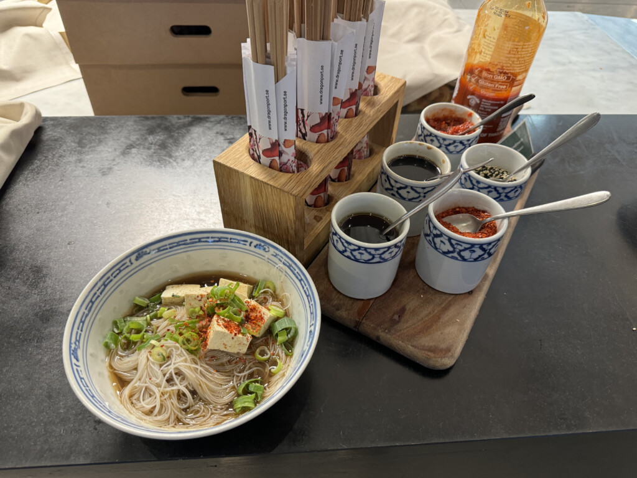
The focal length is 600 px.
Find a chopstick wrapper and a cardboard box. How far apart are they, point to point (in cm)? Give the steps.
Chopstick wrapper: at (270, 113), depth ≈ 40.3 cm
Cardboard box: at (165, 89), depth ≈ 79.8 cm
Offset in the image plane ≈ 20.7 cm
Depth offset = 79.8 − 40.3 = 39.5 cm
Total distance = √(offset in the image plane² + depth offset²) = √(20.7² + 39.5²) = 44.6 cm
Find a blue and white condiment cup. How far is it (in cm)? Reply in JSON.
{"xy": [364, 256], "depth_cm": 42.5}
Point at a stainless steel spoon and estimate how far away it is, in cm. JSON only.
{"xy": [550, 207], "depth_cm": 45.6}
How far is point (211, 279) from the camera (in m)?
0.458
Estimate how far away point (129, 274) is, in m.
0.421
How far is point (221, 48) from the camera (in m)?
0.756
